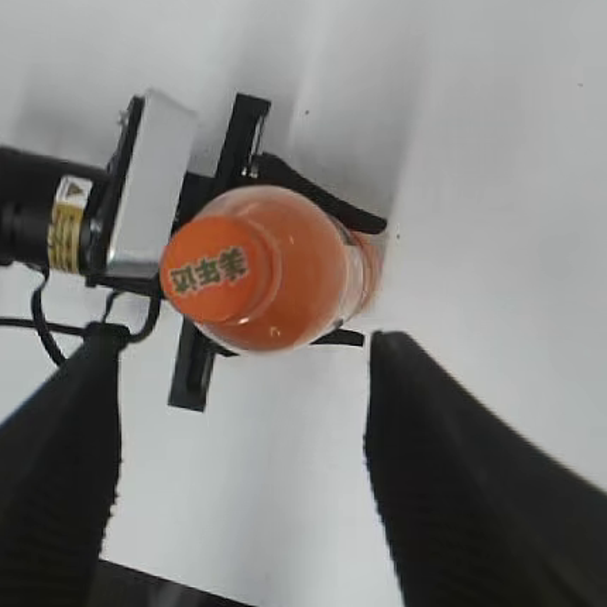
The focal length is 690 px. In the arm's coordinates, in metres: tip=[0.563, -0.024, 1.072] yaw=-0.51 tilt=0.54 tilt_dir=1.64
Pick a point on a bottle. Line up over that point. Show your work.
Bottle: at (326, 275)
Going straight down, the gripper lands at: (396, 296)
Offset right in the image ≈ -0.004 m
Offset up in the image ≈ 0.018 m
Image right, in the arm's axes = (cos(yaw), sin(yaw)) = (cos(-0.51), sin(-0.51)) = (0.873, -0.488)
Image up, in the arm's axes = (-sin(yaw), cos(yaw)) = (0.488, 0.873)
Move = offset right × image right + offset up × image up = -0.004 × (0.873, -0.488) + 0.018 × (0.488, 0.873) = (0.005, 0.018) m
Target = tip + move = (0.563, -0.024) + (0.005, 0.018) = (0.568, -0.006) m
Length of the move = √(0.005² + 0.018²) = 0.019 m
Already lined up (within 0.02 m)? 0.019 < 0.02, so yes
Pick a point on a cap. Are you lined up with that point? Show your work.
Cap: at (215, 273)
Going straight down, the gripper lands at: (396, 296)
Offset right in the image ≈ -0.027 m
Offset up in the image ≈ 0.019 m
Image right, in the arm's axes = (cos(yaw), sin(yaw)) = (cos(-0.51), sin(-0.51)) = (0.873, -0.488)
Image up, in the arm's axes = (-sin(yaw), cos(yaw)) = (0.488, 0.873)
Move = offset right × image right + offset up × image up = -0.027 × (0.873, -0.488) + 0.019 × (0.488, 0.873) = (-0.014, 0.030) m
Target = tip + move = (0.563, -0.024) + (-0.014, 0.030) = (0.549, 0.006) m
Length of the move = √((-0.014)² + 0.030²) = 0.033 m
Lined up (within 0.02 m)? 0.033 ≥ 0.02, so no
